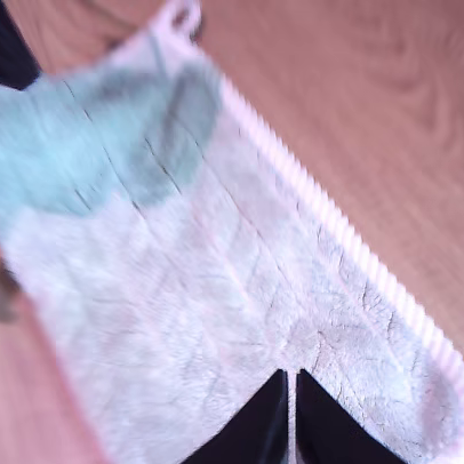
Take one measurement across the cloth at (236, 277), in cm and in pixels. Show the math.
Real span ≈ 14.7 cm
Opposite edges: (62, 368), (345, 221)
Span in the image = √((345 − 62)² + (368 − 221)²) = 319 px
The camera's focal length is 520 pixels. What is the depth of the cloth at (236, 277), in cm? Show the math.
Distance from the camera = focal length × real span ÷ span in the image = 520 × 14.7 ÷ 319 = 24.0 cm
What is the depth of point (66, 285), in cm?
24.1
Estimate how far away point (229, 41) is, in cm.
31.9
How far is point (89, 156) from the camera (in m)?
0.270
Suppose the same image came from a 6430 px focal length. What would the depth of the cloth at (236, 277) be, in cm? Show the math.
Distance from the camera = focal length × real span ÷ span in the image = 6430 × 14.7 ÷ 319 = 296.3 cm
